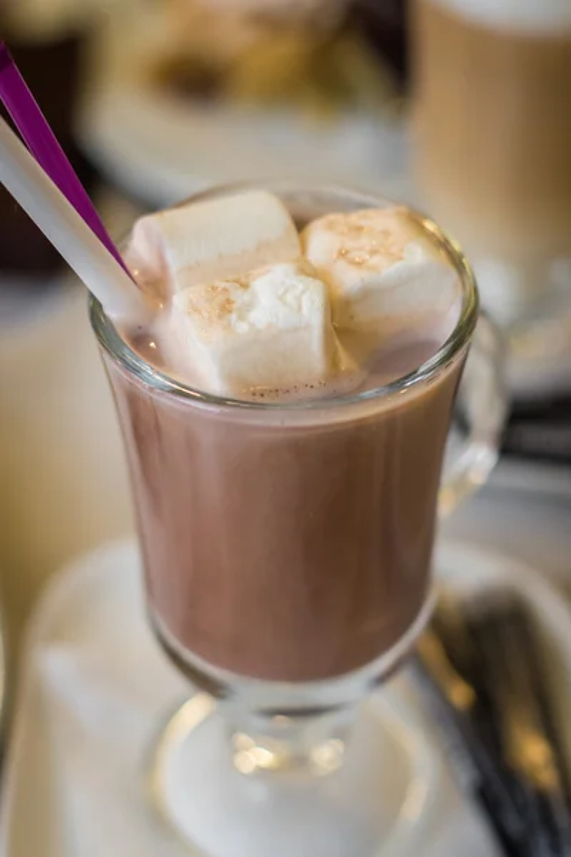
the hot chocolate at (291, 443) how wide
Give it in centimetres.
6.5 centimetres
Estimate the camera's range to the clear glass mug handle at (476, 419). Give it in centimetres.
37.6 centimetres
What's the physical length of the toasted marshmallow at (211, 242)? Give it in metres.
0.034 metres
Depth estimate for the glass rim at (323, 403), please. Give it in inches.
11.2 inches
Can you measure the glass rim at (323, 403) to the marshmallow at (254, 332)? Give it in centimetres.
1.9 centimetres
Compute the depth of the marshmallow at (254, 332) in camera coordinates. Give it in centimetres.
28.9 centimetres
